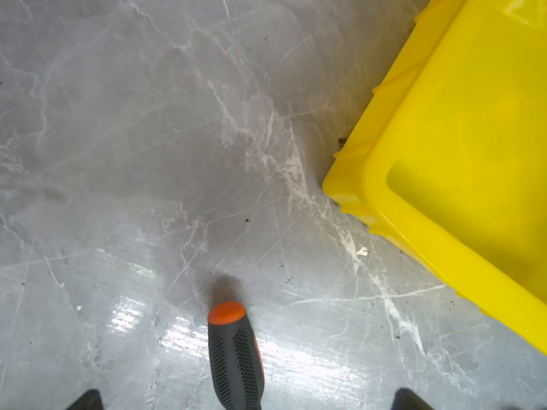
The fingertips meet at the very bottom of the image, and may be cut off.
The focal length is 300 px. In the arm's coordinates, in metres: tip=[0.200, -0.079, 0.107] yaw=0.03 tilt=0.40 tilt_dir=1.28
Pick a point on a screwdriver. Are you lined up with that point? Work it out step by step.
Screwdriver: pixel (232, 344)
Spot straight below the gripper: (232, 324)
Error right in the image ≈ 0.000 m
Error up in the image ≈ -0.010 m
Image right, in the arm's axes = (cos(yaw), sin(yaw)) = (cos(0.03), sin(0.03)) = (1.000, 0.030)
Image up, in the arm's axes = (-sin(yaw), cos(yaw)) = (-0.030, 1.000)
Move = error right × image right + error up × image up = 0.000 × (1.000, 0.030) + (-0.010) × (-0.030, 1.000) = (0.000, -0.010) m
Target = tip + move = (0.200, -0.079) + (0.000, -0.010) = (0.200, -0.089) m
Distance to move = √(0.000² + (-0.010)²) = 0.010 m
Lined up (within 0.02 m)? 0.010 < 0.02, so yes
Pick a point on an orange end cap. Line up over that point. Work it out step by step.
Orange end cap: pixel (229, 311)
Spot straight below the gripper: (232, 324)
Error right in the image ≈ -0.002 m
Error up in the image ≈ 0.006 m
Image right, in the arm's axes = (cos(yaw), sin(yaw)) = (cos(0.03), sin(0.03)) = (1.000, 0.030)
Image up, in the arm's axes = (-sin(yaw), cos(yaw)) = (-0.030, 1.000)
Move = error right × image right + error up × image up = -0.002 × (1.000, 0.030) + 0.006 × (-0.030, 1.000) = (-0.002, 0.006) m
Target = tip + move = (0.200, -0.079) + (-0.002, 0.006) = (0.198, -0.073) m
Distance to move = √((-0.002)² + 0.006²) = 0.006 m
Lined up to begin with (within 0.02 m)? 0.006 < 0.02, so yes
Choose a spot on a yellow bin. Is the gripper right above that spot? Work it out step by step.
Yellow bin: pixel (508, 162)
Spot straight below the gripper: (232, 324)
Error right in the image ≈ 0.185 m
Error up in the image ≈ 0.087 m
Image right, in the arm's axes = (cos(yaw), sin(yaw)) = (cos(0.03), sin(0.03)) = (1.000, 0.030)
Image up, in the arm's axes = (-sin(yaw), cos(yaw)) = (-0.030, 1.000)
Move = error right × image right + error up × image up = 0.185 × (1.000, 0.030) + 0.087 × (-0.030, 1.000) = (0.182, 0.093) m
Target = tip + move = (0.200, -0.079) + (0.182, 0.093) = (0.382, 0.014) m
Distance to move = √(0.182² + 0.093²) = 0.204 m
Lined up (within 0.02 m)? 0.204 ≥ 0.02, so no
